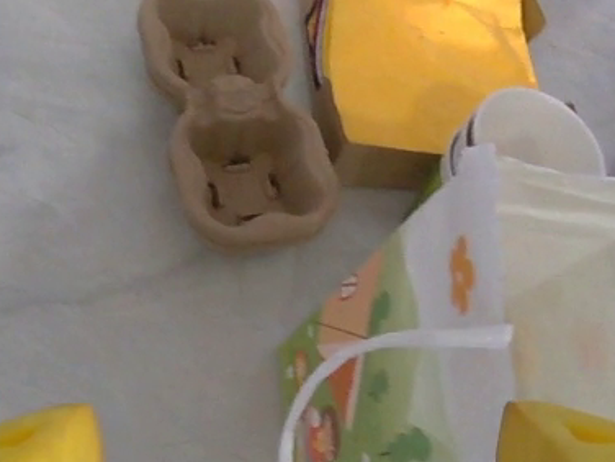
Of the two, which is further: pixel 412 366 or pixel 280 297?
pixel 280 297

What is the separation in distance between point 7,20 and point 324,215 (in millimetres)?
292

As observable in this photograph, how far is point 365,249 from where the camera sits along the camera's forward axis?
1.594 feet

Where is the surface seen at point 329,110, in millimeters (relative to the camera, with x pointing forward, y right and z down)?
(480, 17, -91)

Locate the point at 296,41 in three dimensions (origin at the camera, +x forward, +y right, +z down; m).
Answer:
(0.550, -0.009, -0.164)

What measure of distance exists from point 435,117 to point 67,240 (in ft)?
0.97

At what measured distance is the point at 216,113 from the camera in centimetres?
42.9

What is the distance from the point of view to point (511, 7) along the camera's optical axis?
1.910 feet

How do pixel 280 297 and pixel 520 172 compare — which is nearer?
pixel 520 172

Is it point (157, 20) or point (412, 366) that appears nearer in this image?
point (412, 366)

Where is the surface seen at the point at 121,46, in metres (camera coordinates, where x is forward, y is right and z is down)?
(0.500, -0.148, -0.146)

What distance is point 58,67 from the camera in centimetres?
47.5

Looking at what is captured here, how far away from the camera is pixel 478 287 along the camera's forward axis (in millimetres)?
199

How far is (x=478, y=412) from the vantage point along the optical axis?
0.20 meters

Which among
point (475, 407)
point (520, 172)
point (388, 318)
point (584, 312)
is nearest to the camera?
point (475, 407)

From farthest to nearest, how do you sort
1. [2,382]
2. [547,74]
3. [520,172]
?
1. [547,74]
2. [2,382]
3. [520,172]

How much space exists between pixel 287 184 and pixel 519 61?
26.3cm

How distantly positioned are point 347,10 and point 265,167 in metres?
0.16

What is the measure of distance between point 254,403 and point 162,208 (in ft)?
0.48

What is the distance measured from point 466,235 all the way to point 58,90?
1.196 ft

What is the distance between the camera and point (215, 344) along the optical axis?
423 mm

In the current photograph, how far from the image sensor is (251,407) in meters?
0.41

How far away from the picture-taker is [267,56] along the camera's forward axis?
18.59 inches
